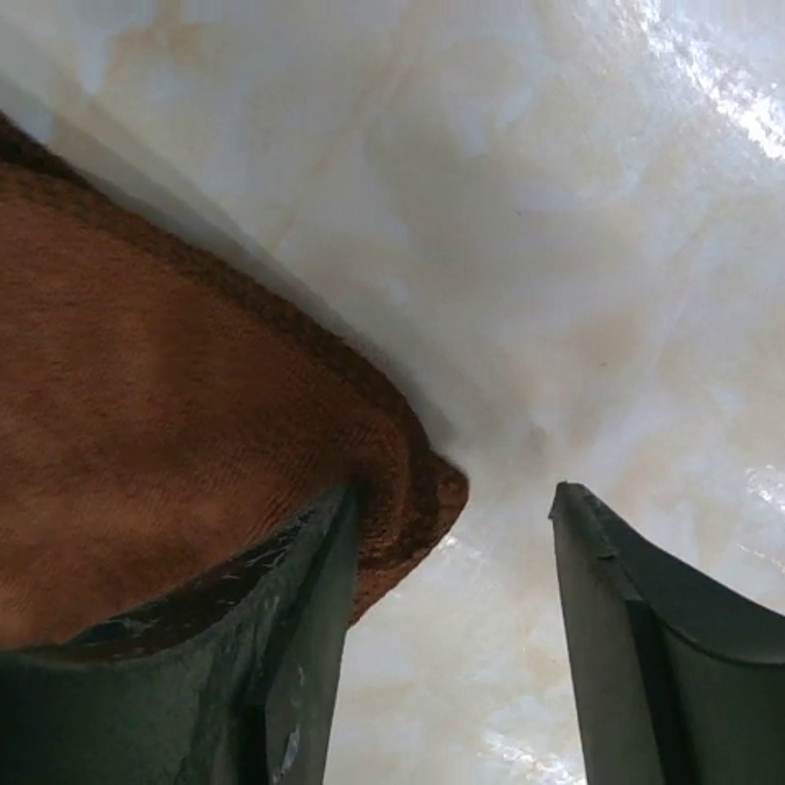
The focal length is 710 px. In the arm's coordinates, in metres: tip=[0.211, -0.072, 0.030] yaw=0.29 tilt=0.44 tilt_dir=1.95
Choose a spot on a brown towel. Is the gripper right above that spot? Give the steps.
Brown towel: pixel (76, 409)
Going straight down, the gripper lands at: (463, 453)
Error right in the image ≈ -0.085 m
Error up in the image ≈ 0.013 m
Image right, in the arm's axes = (cos(yaw), sin(yaw)) = (cos(0.29), sin(0.29)) = (0.958, 0.286)
Image up, in the arm's axes = (-sin(yaw), cos(yaw)) = (-0.286, 0.958)
Move = error right × image right + error up × image up = -0.085 × (0.958, 0.286) + 0.013 × (-0.286, 0.958) = (-0.085, -0.012) m
Target = tip + move = (0.211, -0.072) + (-0.085, -0.012) = (0.126, -0.084) m
Length of the move = √((-0.085)² + (-0.012)²) = 0.086 m
Lined up (within 0.02 m)? 0.086 ≥ 0.02, so no
